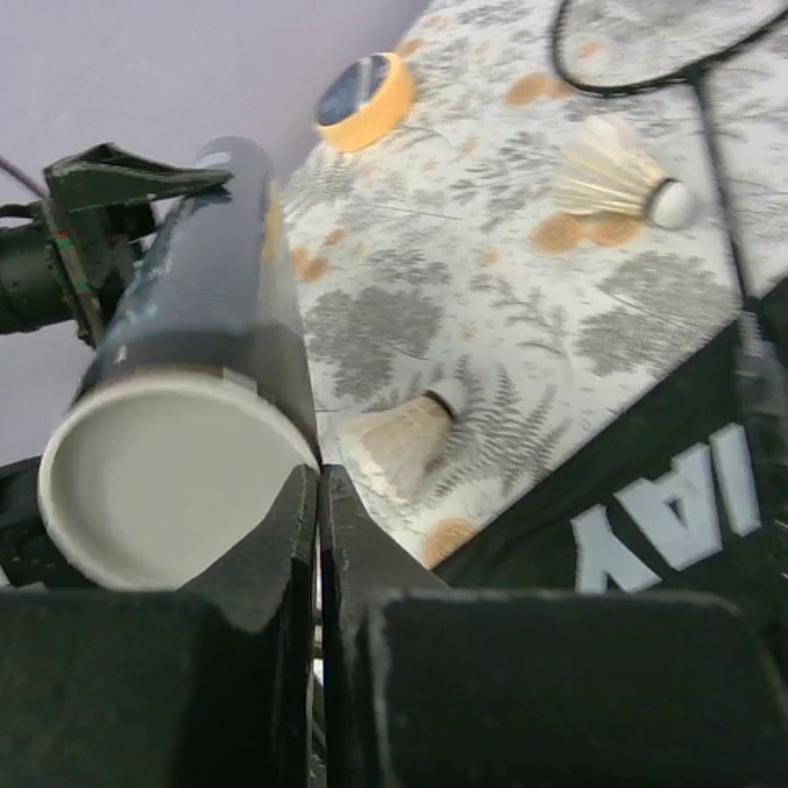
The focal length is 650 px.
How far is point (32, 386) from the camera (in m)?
0.743
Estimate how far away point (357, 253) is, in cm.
58.9
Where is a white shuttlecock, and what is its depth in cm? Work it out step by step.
Position in the image: (606, 176)
Edge pixels: (621, 213), (634, 130)
Size in pixels = sqrt((634 - 621)^2 + (213 - 130)^2) = 84 px
Actual size ≈ 5.0 cm
Depth = focal length * actual size / size in pixels = 650 * 5.0 / 84 = 38.7 cm
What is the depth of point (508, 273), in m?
0.463
